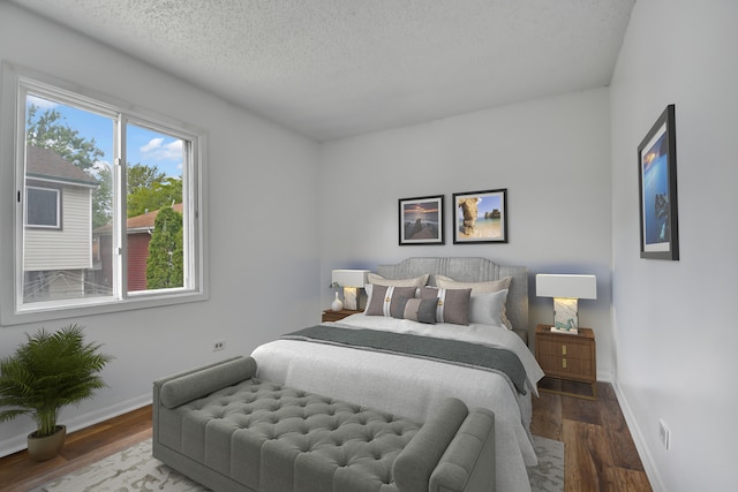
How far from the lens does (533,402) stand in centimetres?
296

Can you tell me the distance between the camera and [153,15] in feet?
7.83

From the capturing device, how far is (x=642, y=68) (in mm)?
2113

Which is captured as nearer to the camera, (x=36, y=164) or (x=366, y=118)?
(x=36, y=164)

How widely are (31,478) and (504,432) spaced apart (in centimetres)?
266

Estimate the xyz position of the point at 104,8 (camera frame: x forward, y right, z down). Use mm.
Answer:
(2324, -1785, -1602)

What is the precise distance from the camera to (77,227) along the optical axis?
2.66 metres

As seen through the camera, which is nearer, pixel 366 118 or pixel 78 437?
pixel 78 437

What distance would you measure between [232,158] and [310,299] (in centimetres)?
216

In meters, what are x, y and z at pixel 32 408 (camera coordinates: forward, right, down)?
(2.14, -2.09, 1.01)

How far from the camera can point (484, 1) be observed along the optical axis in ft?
7.48

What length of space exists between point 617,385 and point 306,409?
287 cm

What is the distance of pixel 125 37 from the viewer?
2.63 m

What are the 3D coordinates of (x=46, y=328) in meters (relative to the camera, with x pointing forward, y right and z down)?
(2.41, -2.25, 0.58)

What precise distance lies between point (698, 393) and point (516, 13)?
2.45 m

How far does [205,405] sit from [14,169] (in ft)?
6.62

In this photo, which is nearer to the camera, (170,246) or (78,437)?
(78,437)

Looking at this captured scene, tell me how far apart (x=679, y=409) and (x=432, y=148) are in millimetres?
3448

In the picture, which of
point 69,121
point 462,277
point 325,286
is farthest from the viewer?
point 325,286

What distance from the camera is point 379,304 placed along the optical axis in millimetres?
3605

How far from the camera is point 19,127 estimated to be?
2322 millimetres

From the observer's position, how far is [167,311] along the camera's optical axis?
3.16 m

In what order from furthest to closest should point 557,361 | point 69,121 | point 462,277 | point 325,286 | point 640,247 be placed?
1. point 325,286
2. point 462,277
3. point 557,361
4. point 69,121
5. point 640,247
